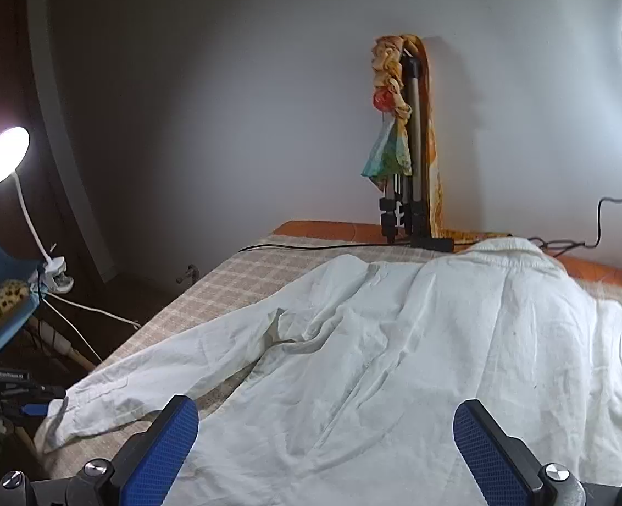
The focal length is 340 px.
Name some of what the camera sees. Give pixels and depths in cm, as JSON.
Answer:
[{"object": "checked blanket", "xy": [233, 279], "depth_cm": 53.6}, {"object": "white shirt", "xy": [376, 389], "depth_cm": 28.1}]

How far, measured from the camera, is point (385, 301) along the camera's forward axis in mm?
390

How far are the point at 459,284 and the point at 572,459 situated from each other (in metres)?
0.25

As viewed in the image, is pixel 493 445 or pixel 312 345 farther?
pixel 312 345

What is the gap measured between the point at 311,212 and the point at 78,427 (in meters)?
0.57

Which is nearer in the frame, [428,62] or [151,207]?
[428,62]

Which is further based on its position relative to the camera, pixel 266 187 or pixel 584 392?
pixel 266 187

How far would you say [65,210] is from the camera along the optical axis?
121.8 cm

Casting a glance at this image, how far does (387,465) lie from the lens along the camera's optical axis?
0.695ft

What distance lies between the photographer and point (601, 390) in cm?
19.9

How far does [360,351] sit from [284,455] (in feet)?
0.42

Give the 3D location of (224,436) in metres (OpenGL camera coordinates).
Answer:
(-0.079, -0.160, -0.261)

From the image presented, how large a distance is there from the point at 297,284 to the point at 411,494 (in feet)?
0.94

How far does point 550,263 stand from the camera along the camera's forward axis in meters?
0.37

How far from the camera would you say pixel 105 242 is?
4.475 ft

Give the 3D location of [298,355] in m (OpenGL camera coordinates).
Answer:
(-0.013, -0.106, -0.338)

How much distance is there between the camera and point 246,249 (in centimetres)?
62.7

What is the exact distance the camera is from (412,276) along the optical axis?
0.44 meters
